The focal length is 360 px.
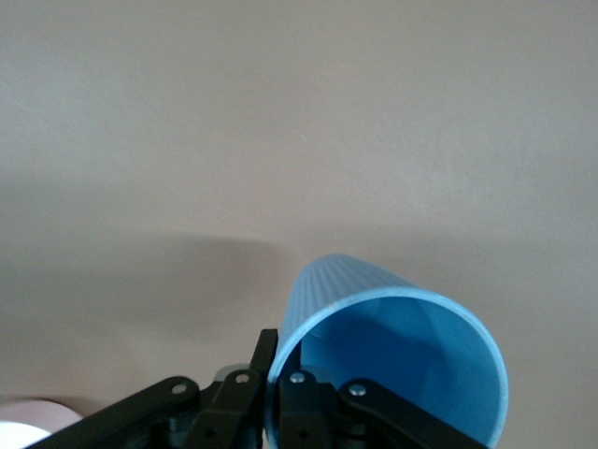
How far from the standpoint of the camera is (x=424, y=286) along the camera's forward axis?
0.335m

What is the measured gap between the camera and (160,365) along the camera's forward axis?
30.5cm

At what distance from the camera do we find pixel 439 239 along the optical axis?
0.331m

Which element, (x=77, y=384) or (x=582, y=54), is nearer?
(x=77, y=384)

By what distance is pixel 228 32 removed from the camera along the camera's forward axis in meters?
0.279

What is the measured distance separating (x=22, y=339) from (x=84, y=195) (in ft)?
0.409

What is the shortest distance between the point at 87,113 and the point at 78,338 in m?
0.178

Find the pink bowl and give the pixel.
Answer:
[23,435]

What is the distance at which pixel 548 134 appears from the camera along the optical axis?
33.4cm

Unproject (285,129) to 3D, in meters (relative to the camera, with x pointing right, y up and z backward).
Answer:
(-0.013, 0.081, -0.296)

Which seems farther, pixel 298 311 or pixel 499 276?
pixel 499 276

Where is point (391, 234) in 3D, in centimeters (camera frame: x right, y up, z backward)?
(8.0, -0.5, -32.3)

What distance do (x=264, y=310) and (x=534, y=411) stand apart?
12.01 inches

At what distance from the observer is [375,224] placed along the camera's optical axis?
319mm

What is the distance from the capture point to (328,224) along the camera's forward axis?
1.025 feet

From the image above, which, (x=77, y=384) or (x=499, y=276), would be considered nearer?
(x=77, y=384)

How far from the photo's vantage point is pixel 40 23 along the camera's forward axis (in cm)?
25.8

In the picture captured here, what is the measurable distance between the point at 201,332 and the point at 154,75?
0.688ft
